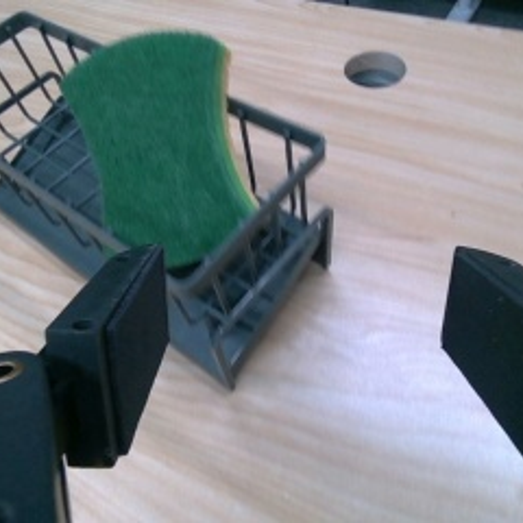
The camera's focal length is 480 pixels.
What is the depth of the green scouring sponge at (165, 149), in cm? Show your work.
Actual size ≈ 6.2 cm
Opposite edges: (100, 170), (228, 129)
Apparent size = √((228 - 100)² + (170 - 129)²) = 134 px
Depth = focal length · actual size / apparent size = 480 · 6.2 / 134 = 22.2 cm
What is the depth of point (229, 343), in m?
0.243
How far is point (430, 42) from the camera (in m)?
0.397
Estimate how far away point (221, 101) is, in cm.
20.6
